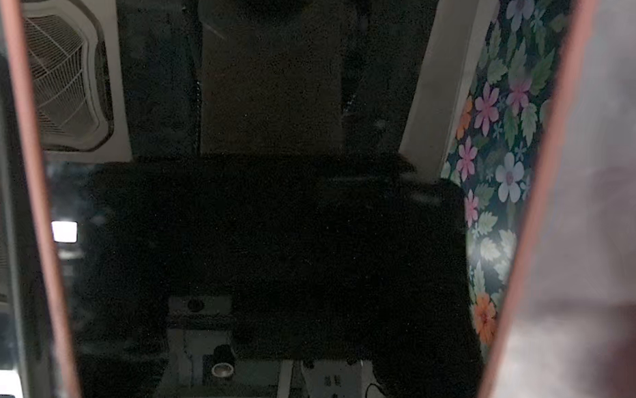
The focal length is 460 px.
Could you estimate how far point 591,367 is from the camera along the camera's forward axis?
0.129 m

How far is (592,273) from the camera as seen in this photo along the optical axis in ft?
0.399

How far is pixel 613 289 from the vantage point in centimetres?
12.4

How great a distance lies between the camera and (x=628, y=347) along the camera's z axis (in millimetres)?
128

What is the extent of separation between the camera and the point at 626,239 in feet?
0.395
